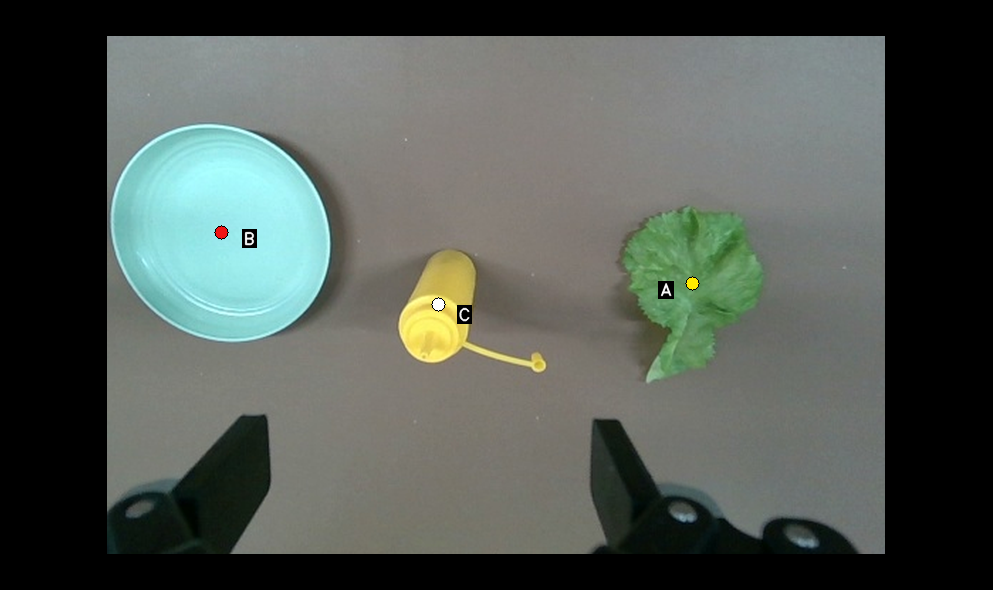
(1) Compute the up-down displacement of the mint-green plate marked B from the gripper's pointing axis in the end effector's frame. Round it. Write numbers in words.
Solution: two centimetres up
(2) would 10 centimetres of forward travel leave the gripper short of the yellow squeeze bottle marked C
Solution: yes
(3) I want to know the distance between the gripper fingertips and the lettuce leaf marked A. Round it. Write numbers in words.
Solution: thirty-nine centimetres
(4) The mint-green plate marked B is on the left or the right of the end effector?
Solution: left
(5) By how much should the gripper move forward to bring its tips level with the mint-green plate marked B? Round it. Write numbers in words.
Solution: thirty-five centimetres
